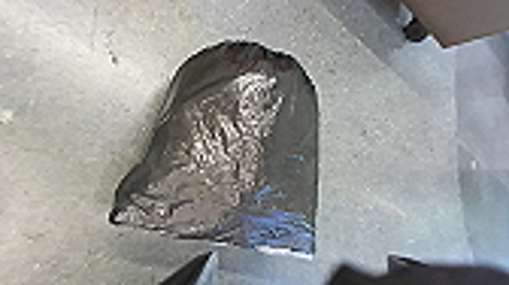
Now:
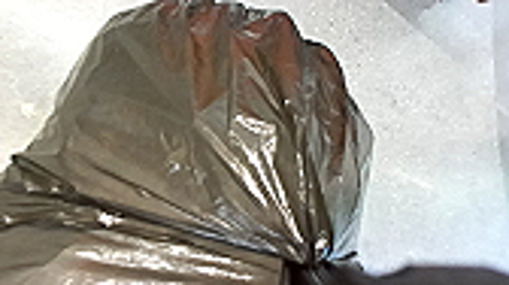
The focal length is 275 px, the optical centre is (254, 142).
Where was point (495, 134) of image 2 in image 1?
[456, 168]
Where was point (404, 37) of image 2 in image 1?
[376, 72]
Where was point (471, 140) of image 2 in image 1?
[433, 172]
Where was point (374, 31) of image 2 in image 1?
[349, 65]
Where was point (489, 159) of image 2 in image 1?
[449, 190]
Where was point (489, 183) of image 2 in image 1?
[449, 213]
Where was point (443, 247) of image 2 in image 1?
hidden
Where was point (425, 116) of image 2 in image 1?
[392, 147]
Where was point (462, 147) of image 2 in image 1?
[425, 177]
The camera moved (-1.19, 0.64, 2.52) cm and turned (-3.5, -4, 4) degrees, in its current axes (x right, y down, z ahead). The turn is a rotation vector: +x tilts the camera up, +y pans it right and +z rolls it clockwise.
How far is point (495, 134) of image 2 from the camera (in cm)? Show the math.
Match in image 1: (456, 168)
Lens distortion: small
Without the rotation = (456, 168) rotated by (3.5, 4, -4) degrees = (487, 137)
Shift in x = 487 − 495 = -8 px, too small to triangulate
Depth ≈ 107.2 cm
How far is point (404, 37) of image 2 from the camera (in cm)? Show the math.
Match in image 1: (376, 72)
Lens distortion: small
Without the rotation = (376, 72) rotated by (3.5, 4, -4) degrees = (396, 42)
Shift in x = 396 − 404 = -8 px, too small to triangulate
Depth ≈ 82.0 cm
